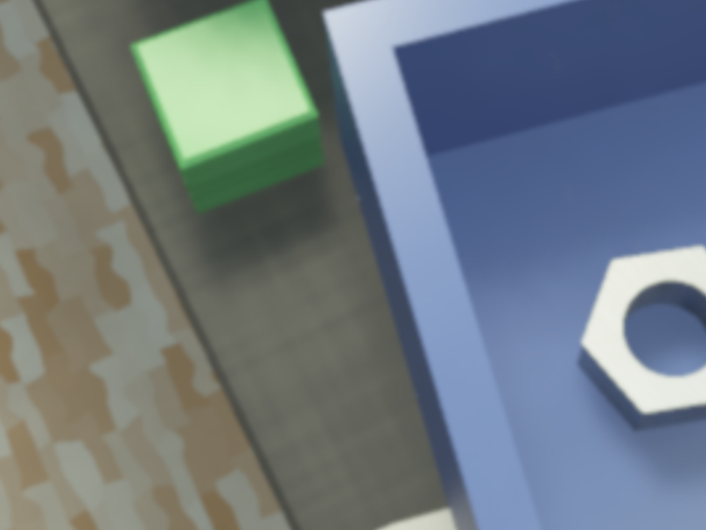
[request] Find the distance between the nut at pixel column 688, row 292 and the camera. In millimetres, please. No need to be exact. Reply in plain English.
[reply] It's roughly 454 mm from the lens.
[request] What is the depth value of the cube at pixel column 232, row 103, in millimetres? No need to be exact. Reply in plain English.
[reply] 455 mm.
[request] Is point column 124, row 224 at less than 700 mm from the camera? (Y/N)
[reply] N.
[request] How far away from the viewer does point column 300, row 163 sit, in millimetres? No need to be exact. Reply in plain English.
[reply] Depth: 478 mm.
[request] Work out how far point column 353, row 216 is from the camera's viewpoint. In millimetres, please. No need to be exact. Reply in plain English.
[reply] Close to 482 mm.
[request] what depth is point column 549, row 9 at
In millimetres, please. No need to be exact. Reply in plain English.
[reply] Estimated at 418 mm.
